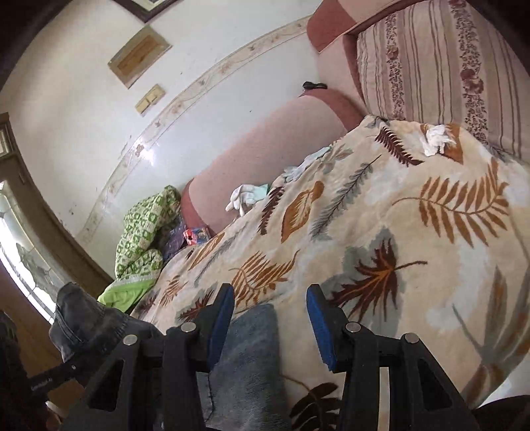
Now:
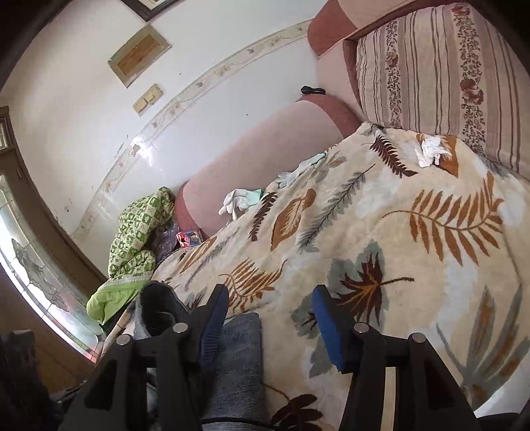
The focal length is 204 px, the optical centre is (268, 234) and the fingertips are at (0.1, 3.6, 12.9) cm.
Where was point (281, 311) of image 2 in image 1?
[297, 301]
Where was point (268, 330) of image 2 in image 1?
[284, 320]
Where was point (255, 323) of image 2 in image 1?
[270, 314]
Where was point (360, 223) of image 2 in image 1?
[370, 211]
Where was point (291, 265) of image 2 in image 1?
[305, 254]
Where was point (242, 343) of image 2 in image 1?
[257, 336]
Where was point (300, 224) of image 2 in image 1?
[310, 215]
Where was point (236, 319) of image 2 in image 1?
[249, 312]
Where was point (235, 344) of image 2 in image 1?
[249, 337]
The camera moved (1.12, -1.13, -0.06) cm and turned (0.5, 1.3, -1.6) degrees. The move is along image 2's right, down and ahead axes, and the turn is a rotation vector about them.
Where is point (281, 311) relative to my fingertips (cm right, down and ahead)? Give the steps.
In image 1: (297, 301)
Lens distortion: small
Corrected for the turn = (297, 301) rotated by (-0.5, -1.3, 1.6) degrees = (290, 304)
Shift in x = 290 - 281 = 9 px, too small to triangulate
Depth: about 24.7 cm
Right of the camera: about 1.6 cm
Down from the camera: about 9.9 cm
From the fingertips = (right, down, depth) - fingertips = (1.6, 9.9, 24.7) - (0.1, 3.6, 12.9) = (1.5, 6.3, 11.8) cm
Between the fingers? no
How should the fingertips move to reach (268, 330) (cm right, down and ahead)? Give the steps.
In image 1: (284, 320)
Lens distortion: small
Corrected for the turn = (284, 320) rotated by (-0.5, -1.3, 1.6) degrees = (277, 322)
Shift in x = 277 - 268 = 9 px, too small to triangulate
Depth: about 24.0 cm
Right of the camera: about -0.1 cm
Down from the camera: about 12.3 cm
From the fingertips = (right, down, depth) - fingertips = (-0.1, 12.3, 24.0) - (0.1, 3.6, 12.9) = (-0.2, 8.7, 11.1) cm
Between the fingers? no
